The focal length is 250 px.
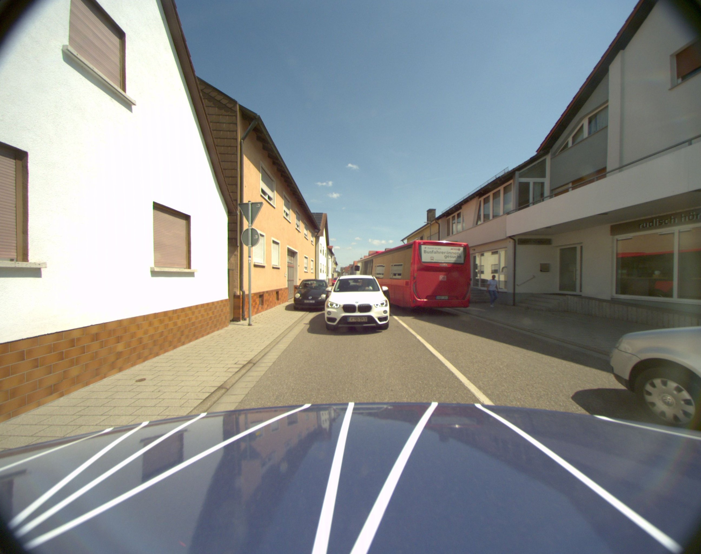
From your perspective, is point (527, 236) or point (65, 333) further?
point (527, 236)

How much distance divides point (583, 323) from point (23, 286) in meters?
13.3

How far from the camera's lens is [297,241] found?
17601 mm

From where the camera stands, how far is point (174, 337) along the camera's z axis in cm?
502

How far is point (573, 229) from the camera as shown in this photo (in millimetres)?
9889

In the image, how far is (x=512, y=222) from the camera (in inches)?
469

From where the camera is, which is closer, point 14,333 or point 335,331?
point 14,333

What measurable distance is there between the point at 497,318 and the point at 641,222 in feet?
18.5

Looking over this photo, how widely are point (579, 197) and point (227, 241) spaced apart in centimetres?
1194

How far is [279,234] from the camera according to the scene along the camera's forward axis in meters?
13.1

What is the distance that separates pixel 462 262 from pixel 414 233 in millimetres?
19177

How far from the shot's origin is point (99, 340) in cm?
349

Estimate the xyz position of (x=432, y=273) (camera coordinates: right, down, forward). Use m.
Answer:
(3.00, -0.22, 9.18)

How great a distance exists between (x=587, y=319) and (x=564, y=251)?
14.8 ft

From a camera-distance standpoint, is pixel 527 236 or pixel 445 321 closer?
pixel 445 321

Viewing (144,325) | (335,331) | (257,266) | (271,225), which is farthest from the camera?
(271,225)

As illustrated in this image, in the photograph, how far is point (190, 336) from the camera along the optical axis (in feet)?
18.2

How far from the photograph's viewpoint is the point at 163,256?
15.9 ft

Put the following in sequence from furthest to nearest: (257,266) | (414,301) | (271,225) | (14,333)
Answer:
(271,225) > (257,266) > (414,301) > (14,333)

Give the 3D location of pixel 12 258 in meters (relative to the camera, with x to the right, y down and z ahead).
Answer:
(-3.62, -0.22, 2.62)

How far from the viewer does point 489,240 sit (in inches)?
549

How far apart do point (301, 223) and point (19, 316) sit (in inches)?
674

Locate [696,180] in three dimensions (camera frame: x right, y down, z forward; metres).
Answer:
(7.83, -2.26, 5.59)
